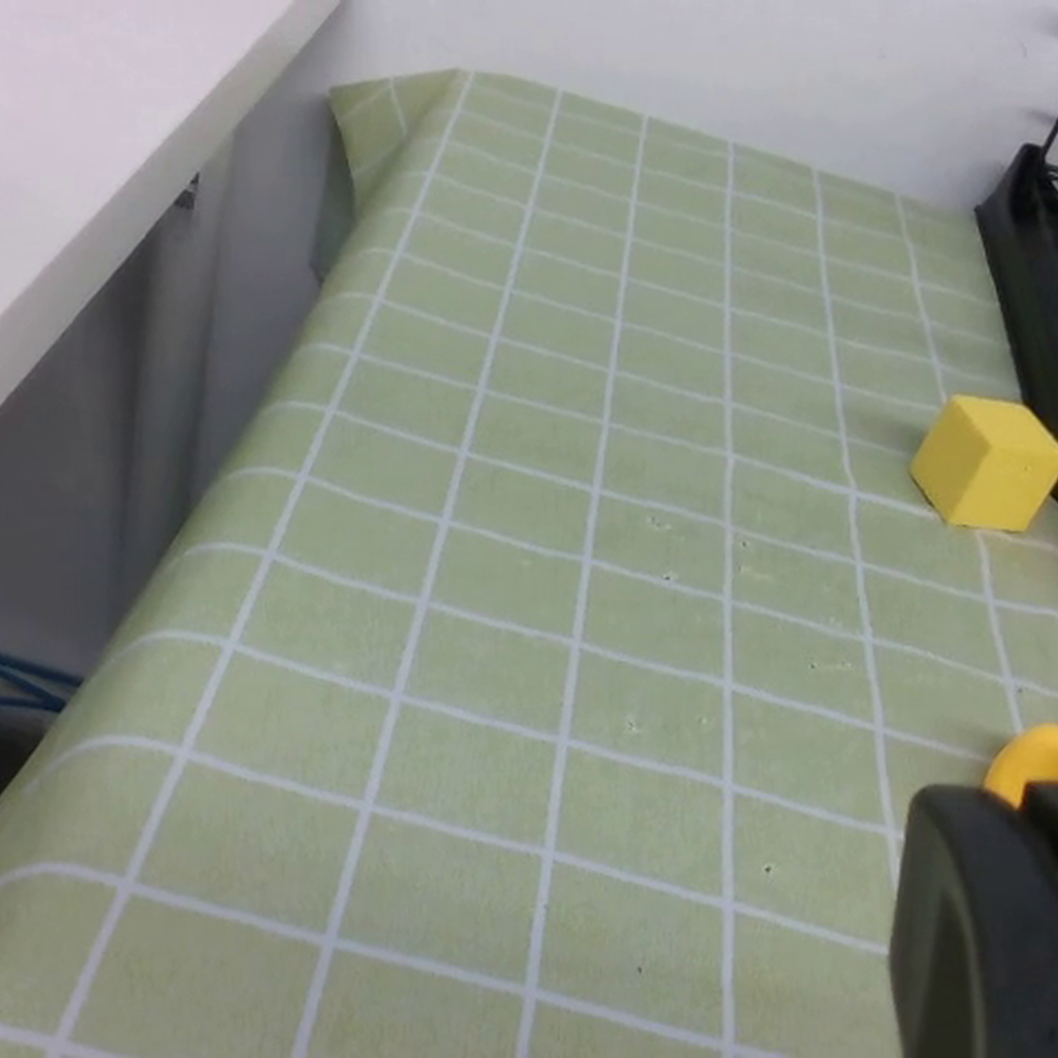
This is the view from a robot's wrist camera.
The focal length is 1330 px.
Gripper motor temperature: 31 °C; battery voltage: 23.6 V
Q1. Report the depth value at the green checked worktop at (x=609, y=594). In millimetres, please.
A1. About 422 mm

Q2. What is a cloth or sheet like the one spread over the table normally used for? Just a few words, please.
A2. Covering and protecting a table

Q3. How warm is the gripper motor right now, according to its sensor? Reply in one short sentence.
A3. The gripper motor is at 31 °C.

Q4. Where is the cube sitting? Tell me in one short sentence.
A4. It is sitting on a green surface with a grid of white lines.

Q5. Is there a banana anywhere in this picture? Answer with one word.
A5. No

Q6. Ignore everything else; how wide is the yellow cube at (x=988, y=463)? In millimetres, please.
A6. About 49 mm

